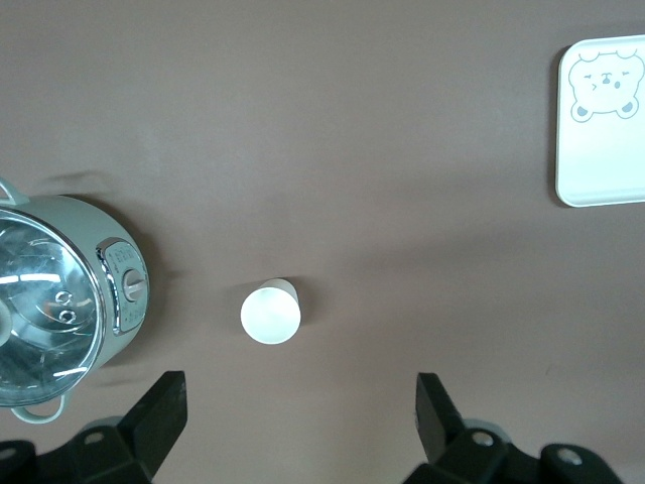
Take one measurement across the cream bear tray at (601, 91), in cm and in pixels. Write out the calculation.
Real size ~ 22.0 cm
Edge pixels: (600, 39), (600, 204)
Apparent size = 204 - 39 = 165 px
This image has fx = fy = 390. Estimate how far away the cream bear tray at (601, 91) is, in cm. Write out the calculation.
Distance from the camera = focal length * real size / apparent size = 390 * 22.0 / 165 = 52.0 cm
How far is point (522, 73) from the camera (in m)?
0.530
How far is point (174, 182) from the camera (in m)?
0.552
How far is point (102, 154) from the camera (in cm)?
54.4
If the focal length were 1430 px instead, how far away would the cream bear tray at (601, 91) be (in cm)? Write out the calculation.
Distance from the camera = focal length * real size / apparent size = 1430 * 22.0 / 165 = 190.7 cm
